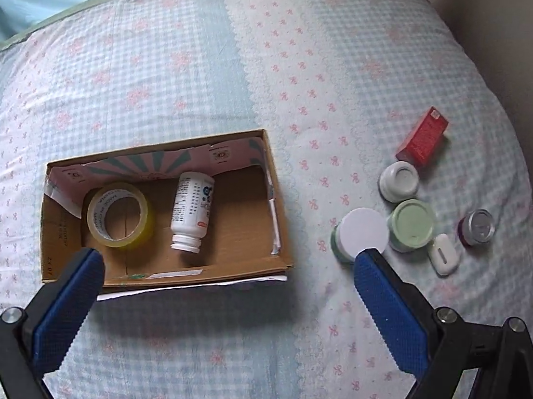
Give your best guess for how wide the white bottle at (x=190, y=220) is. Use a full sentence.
The real width of the white bottle at (x=190, y=220) is roughly 4.7 cm.
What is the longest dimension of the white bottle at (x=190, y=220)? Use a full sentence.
In the real world, the longest dimension of the white bottle at (x=190, y=220) is about 10.5 cm.
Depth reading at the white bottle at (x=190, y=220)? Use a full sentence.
From the lens, the white bottle at (x=190, y=220) is about 37.3 cm away.
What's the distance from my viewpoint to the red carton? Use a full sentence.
Looking through the camera, the red carton is about 36.7 cm away.
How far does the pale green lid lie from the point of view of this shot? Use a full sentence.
Along the camera's viewing axis, the pale green lid is 33.8 cm out.
